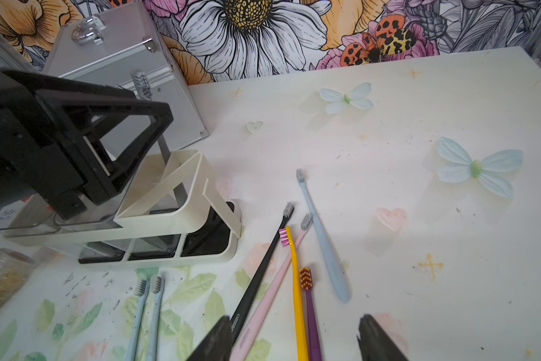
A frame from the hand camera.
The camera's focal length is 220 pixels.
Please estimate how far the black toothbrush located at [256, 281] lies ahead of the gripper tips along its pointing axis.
The black toothbrush located at [256, 281]: 129 millimeters.
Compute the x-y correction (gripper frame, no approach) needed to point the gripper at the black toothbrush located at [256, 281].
The gripper should go 48 millimeters left and 109 millimeters down.
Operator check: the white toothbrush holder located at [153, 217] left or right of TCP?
My answer: left.
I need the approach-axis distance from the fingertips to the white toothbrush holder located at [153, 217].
Close to 105 millimeters.
